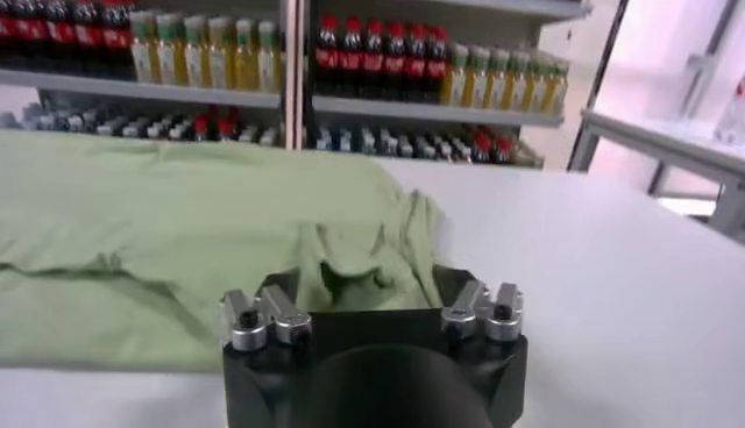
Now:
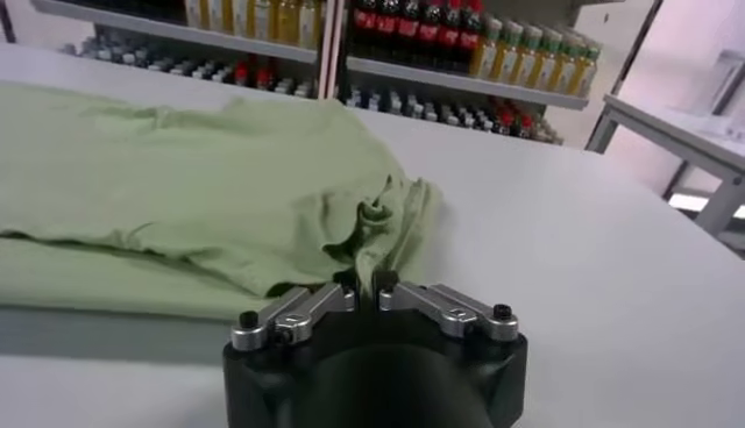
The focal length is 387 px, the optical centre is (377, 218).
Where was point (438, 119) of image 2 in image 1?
[414, 151]
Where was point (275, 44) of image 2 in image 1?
[234, 92]
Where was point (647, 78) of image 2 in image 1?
[617, 90]
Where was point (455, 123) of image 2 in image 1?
[432, 155]
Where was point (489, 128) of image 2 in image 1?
[468, 155]
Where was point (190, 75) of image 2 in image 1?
[145, 131]
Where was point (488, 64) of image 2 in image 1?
[459, 91]
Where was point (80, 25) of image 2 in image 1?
[23, 91]
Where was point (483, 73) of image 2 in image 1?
[455, 101]
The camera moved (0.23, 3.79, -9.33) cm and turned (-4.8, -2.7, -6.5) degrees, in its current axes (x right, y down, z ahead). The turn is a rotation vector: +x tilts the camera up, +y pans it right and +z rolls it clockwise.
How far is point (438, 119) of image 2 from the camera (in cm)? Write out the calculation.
In image 1: (414, 151)
Lens distortion: small
Corrected for the turn = (414, 151) rotated by (4.8, 2.7, 6.5) degrees = (443, 122)
Shift in x = 443 - 438 = 5 px, too small to triangulate
Estimated depth ~ 147.2 cm
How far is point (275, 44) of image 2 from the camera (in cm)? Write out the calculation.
In image 1: (234, 92)
Lens distortion: small
Corrected for the turn = (234, 92) rotated by (4.8, 2.7, 6.5) degrees = (267, 43)
Shift in x = 267 - 275 = -8 px, too small to triangulate
Estimated depth ~ 127.5 cm
